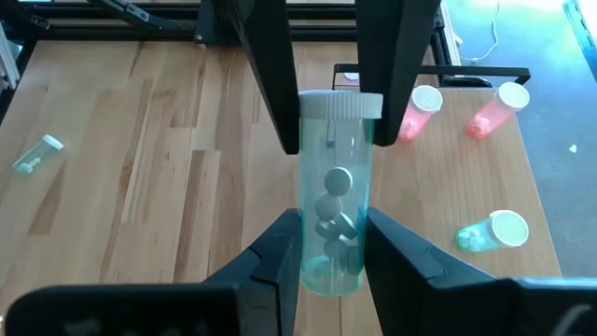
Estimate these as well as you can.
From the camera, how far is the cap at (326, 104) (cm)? 8.7 centimetres
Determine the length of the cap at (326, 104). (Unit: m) 0.024 metres
